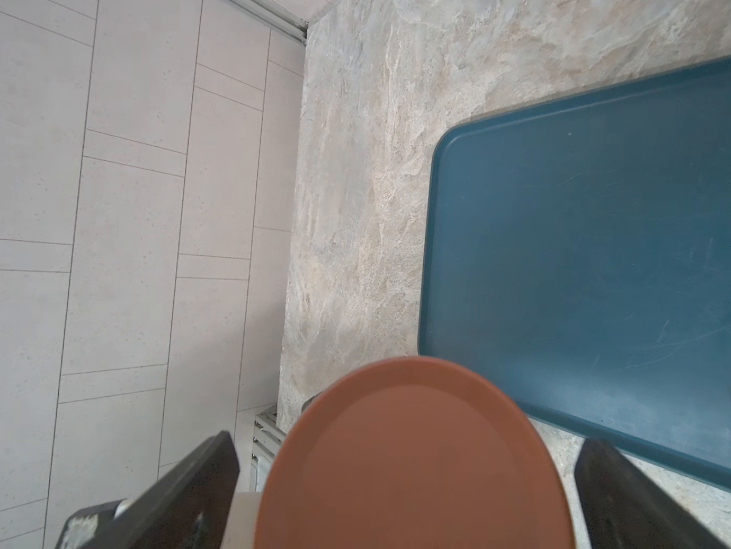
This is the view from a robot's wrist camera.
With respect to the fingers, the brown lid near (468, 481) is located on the right.
